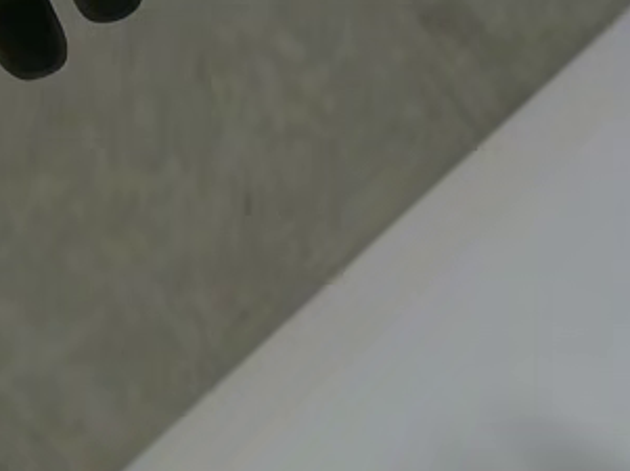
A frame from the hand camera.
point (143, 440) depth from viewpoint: 73.5 centimeters
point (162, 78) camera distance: 68.4 centimeters
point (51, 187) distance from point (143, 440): 23.7 centimeters
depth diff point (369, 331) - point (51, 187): -10.7 centimeters
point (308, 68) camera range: 70.5 centimeters
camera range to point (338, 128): 71.9 centimeters
